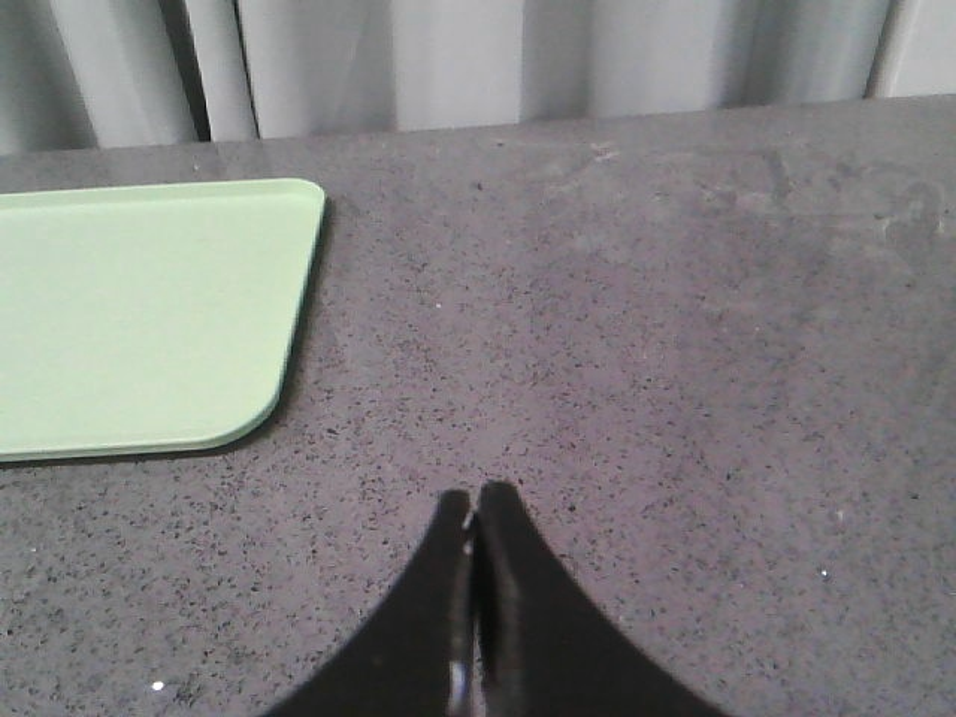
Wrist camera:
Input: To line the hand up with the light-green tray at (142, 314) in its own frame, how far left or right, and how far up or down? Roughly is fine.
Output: left: 20 cm, down: 7 cm
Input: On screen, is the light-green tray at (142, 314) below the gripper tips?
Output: no
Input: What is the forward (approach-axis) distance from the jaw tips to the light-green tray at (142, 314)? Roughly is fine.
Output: about 32 cm
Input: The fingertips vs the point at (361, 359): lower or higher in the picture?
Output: lower
